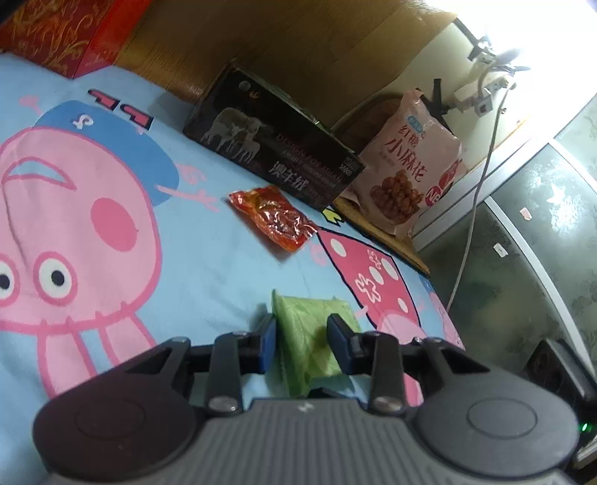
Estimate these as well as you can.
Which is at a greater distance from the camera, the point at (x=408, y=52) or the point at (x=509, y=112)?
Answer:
the point at (x=509, y=112)
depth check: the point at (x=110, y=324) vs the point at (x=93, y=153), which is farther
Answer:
the point at (x=93, y=153)
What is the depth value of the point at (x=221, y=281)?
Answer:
6.2 inches
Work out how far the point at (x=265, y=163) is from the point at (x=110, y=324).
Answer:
9.2 inches
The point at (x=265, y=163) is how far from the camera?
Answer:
11.2 inches
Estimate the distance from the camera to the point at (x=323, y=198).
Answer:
13.4 inches
